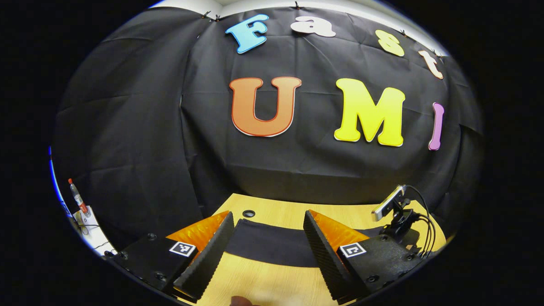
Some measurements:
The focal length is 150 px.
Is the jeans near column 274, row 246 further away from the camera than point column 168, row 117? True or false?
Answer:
false
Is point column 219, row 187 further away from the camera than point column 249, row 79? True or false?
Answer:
true
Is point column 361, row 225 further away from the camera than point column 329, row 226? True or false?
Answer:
true
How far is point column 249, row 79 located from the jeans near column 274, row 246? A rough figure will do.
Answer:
66 cm
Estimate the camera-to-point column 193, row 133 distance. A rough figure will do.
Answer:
56 cm
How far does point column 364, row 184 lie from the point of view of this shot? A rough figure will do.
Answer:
49 cm
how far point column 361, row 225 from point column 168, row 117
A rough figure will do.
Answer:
88 cm
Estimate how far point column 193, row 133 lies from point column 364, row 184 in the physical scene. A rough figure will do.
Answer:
76 cm
